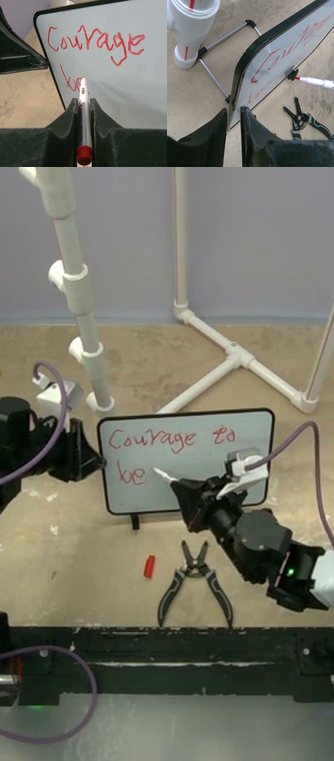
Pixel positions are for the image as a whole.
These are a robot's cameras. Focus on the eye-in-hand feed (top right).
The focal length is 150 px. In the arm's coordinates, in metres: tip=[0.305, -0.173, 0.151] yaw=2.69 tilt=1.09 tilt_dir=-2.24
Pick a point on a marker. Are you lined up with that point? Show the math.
Marker: pixel (327, 83)
Where the gripper would land, going straight down: (210, 112)
Gap right in the picture ≈ 0.105 m
Gap up in the picture ≈ 0.031 m
Picture right, in the arm's axes = (cos(yaw), sin(yaw)) = (cos(2.69), sin(2.69)) = (-0.900, 0.436)
Picture up, in the arm's axes = (-sin(yaw), cos(yaw)) = (-0.436, -0.900)
Move = gap right × picture right + gap up × picture up = 0.105 × (-0.900, 0.436) + 0.031 × (-0.436, -0.900) = (-0.108, 0.018) m
Target = tip + move = (0.305, -0.173) + (-0.108, 0.018) = (0.197, -0.155) m
Distance to move = √((-0.108)² + 0.018²) = 0.109 m
Lined up (within 0.02 m)? 0.109 ≥ 0.02, so no
